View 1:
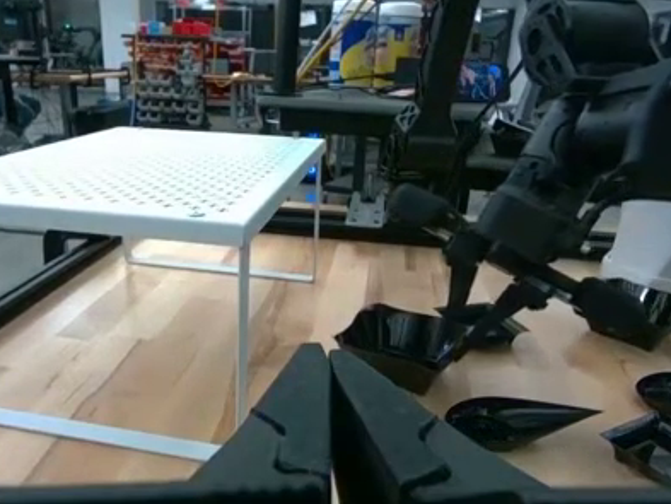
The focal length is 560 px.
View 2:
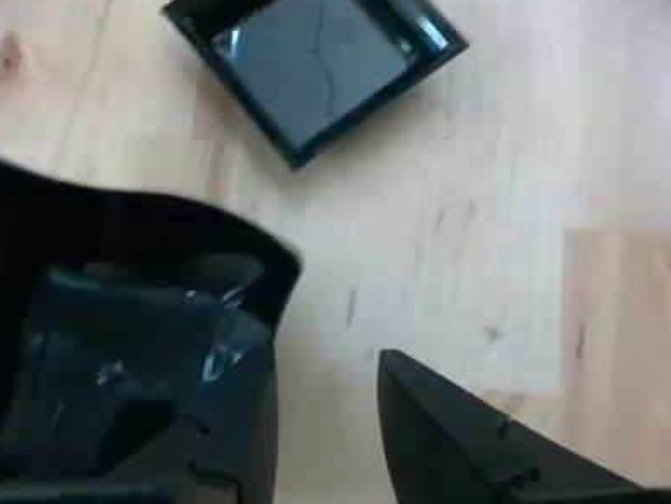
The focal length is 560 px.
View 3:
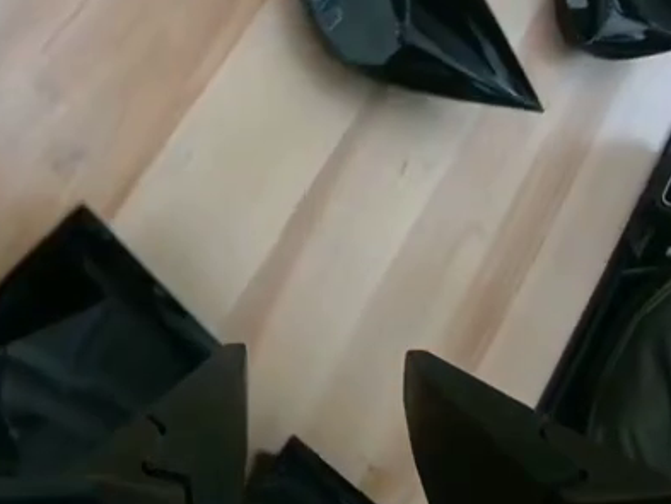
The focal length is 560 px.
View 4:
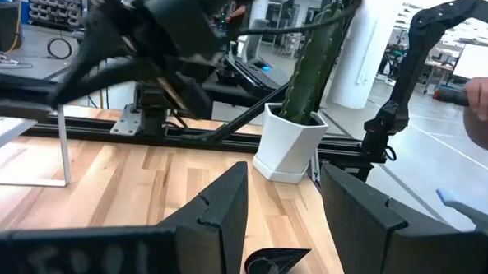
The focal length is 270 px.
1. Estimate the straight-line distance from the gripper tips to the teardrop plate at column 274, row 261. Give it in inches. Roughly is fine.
12 inches
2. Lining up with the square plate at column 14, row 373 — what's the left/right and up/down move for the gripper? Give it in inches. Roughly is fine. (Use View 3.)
3 inches left and 0 inches down
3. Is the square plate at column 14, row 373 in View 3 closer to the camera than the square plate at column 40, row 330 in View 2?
yep
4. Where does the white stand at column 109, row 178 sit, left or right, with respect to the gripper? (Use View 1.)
left
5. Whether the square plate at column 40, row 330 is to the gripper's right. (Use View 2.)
nope
